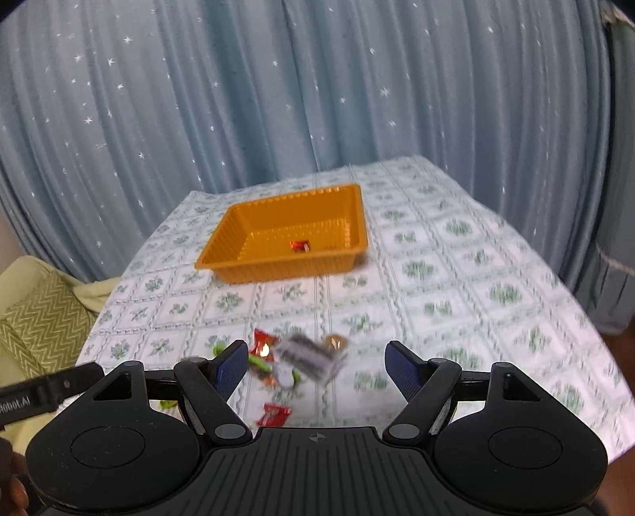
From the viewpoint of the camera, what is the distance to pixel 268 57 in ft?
2.155

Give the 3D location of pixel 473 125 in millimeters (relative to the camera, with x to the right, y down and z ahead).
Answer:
(545, -518, 832)

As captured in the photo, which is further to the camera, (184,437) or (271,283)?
(271,283)

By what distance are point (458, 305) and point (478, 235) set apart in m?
0.179

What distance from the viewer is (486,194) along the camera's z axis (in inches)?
37.32

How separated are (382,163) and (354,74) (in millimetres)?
299

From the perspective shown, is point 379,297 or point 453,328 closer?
point 453,328

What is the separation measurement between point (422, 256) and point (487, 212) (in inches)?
7.83

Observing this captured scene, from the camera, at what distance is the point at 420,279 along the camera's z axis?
0.415 m

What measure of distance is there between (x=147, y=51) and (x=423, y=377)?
107.0 cm

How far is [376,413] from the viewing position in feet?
0.893

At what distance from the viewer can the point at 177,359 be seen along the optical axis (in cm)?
38.5

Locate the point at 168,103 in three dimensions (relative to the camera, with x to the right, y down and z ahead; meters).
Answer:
(-0.470, -0.543, 0.740)

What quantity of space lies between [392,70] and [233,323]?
800mm

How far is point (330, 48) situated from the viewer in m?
0.694

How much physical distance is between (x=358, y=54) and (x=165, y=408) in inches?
37.69

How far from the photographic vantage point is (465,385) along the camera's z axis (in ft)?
0.265

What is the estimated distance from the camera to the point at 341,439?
2.16 inches

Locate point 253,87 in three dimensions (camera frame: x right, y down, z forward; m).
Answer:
(-0.199, -0.588, 0.790)

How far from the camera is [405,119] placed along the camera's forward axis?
2.596 ft

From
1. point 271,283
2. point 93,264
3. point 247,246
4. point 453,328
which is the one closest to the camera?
point 453,328

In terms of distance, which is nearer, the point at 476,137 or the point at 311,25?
the point at 311,25

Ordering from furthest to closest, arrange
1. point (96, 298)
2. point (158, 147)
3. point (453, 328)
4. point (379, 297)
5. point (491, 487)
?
1. point (96, 298)
2. point (158, 147)
3. point (379, 297)
4. point (453, 328)
5. point (491, 487)
